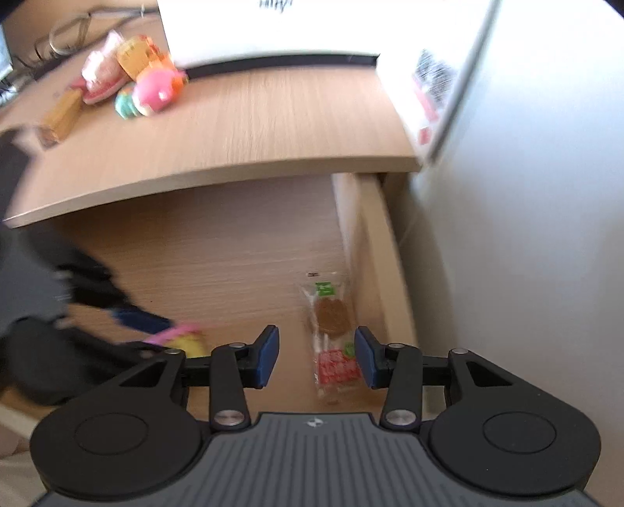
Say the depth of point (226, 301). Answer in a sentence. Point (226, 301) sits about 27.9cm away.
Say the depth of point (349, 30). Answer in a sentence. Point (349, 30) sits about 20.7cm away.
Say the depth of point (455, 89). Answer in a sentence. Point (455, 89) sits about 14.1cm away.
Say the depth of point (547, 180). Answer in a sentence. Point (547, 180) sits about 9.7cm away.
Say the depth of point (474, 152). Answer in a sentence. Point (474, 152) sits about 14.9cm away.
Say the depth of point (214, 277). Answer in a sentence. Point (214, 277) sits about 28.9cm away.
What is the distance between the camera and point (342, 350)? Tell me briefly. 25.7cm, roughly.
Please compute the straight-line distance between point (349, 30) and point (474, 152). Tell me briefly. Close to 17.3cm.
